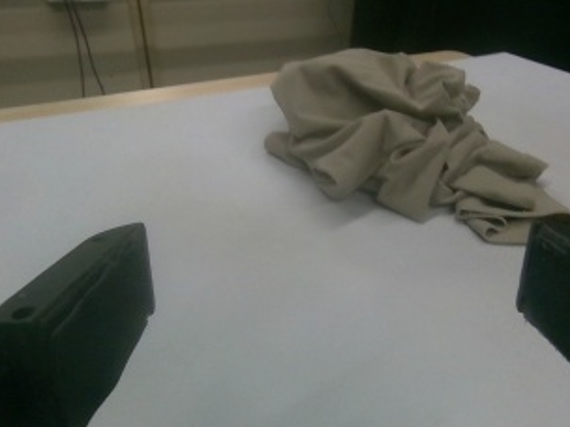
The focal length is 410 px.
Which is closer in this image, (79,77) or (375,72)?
(375,72)

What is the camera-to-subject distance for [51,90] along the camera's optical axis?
1351 millimetres

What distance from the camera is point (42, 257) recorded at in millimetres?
238

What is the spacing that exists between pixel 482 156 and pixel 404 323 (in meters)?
0.163

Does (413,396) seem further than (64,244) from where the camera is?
No

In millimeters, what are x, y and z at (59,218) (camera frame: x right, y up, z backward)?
(-147, -3, -267)

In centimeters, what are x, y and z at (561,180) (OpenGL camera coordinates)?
(22.9, 2.7, -33.0)

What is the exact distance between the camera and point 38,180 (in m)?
0.303

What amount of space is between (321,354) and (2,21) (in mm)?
1450

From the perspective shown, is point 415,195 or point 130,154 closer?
point 415,195

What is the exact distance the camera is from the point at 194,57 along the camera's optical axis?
61.53 inches

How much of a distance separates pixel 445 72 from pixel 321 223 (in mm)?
151

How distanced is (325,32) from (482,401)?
1883 millimetres

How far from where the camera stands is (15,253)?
23.9 centimetres

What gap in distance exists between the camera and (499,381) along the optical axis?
181mm

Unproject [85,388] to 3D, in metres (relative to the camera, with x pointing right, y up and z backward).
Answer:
(-0.033, -0.029, -0.068)

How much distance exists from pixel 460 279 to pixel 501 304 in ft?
0.081

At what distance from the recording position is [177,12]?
56.97 inches

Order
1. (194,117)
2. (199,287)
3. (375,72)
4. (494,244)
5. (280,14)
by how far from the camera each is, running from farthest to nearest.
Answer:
(280,14), (194,117), (375,72), (494,244), (199,287)

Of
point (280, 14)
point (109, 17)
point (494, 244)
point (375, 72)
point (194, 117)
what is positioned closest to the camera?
point (494, 244)

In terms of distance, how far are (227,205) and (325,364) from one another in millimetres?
137

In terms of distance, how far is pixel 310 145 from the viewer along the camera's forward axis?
0.300 meters

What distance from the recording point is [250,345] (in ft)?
0.635
